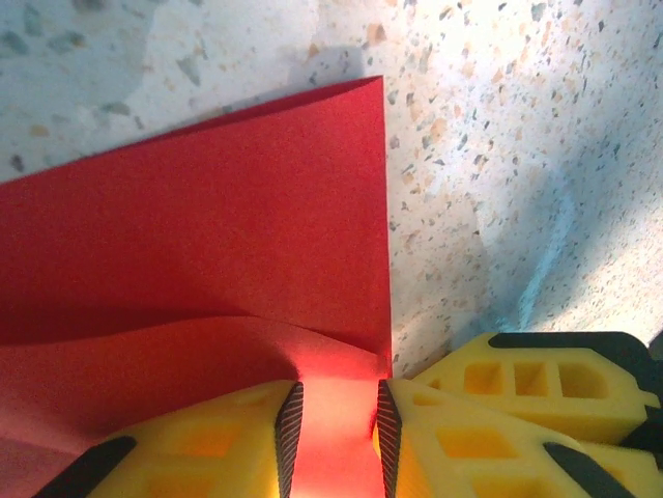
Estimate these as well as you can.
Input: Order pixel 434,145 and pixel 262,449 by distance to the camera: which is closest?
Output: pixel 262,449
Input: From this vantage point, how far off is pixel 556,151? No need to be exact. Spell it out.
Output: eleven centimetres
Input: What's the z-distance of pixel 317,375 from the camera? No need to be exact. Spell it out.
Output: nine centimetres
Input: From where this photo was taken, how far away is pixel 421,310? No need to be exact. Spell it out.
Output: eleven centimetres
Input: How far does the camera sit from pixel 652,363? No need to be exact. Spell it out.
Output: ten centimetres
Input: How far is pixel 405,227 from me, looking through this camera? No need to be exact. Spell it out.
Output: nine centimetres
